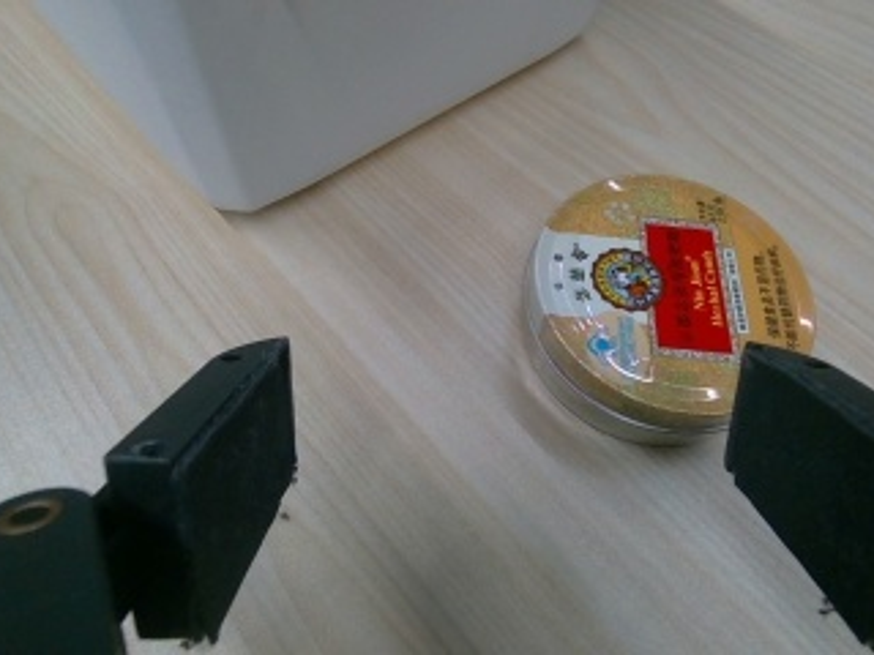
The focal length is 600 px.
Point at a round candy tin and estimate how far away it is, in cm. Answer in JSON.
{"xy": [667, 279], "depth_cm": 14.6}
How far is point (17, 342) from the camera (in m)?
0.15
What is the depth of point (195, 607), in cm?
6.7
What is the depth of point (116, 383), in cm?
14.7
